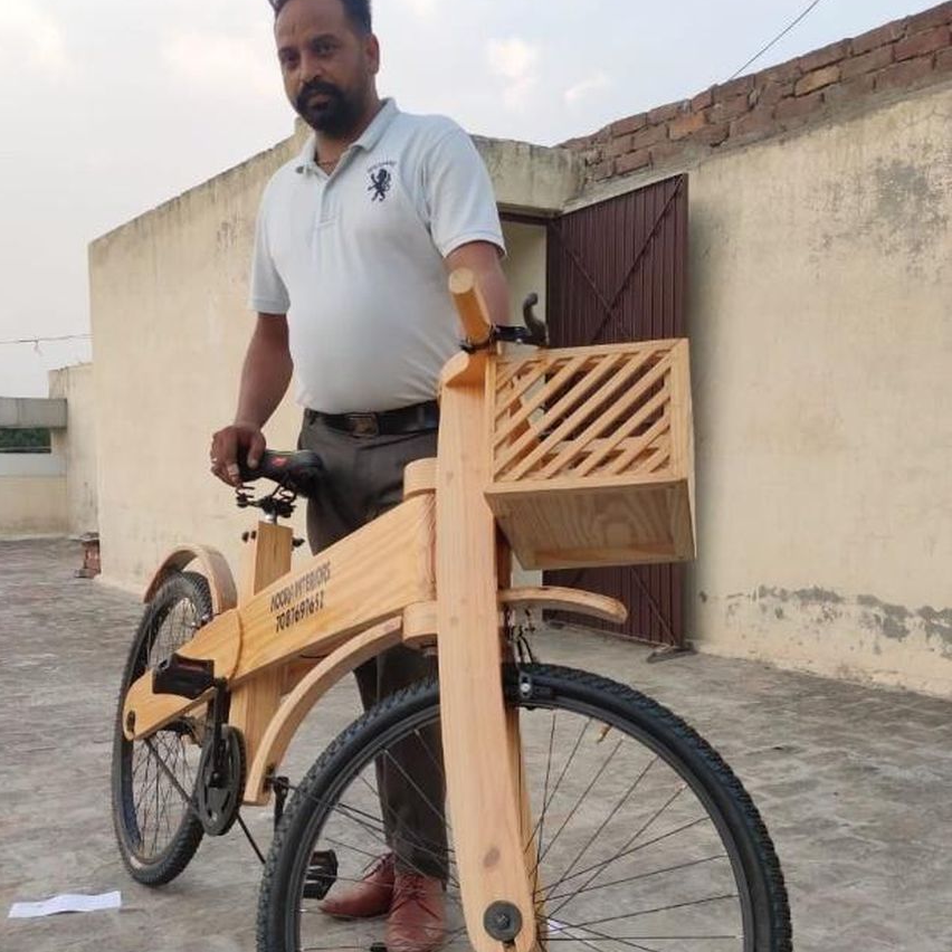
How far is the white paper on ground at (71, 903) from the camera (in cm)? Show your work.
Opposite edges: (8, 910), (121, 899)
Physical size: about 27.5 cm
Apparent size = sqrt((121 - 8)^2 + (910 - 899)^2) = 114 px
Focal length: about 1040 px
Depth = focal length * physical size / apparent size = 1040 * 27.5 / 114 = 250.9 cm
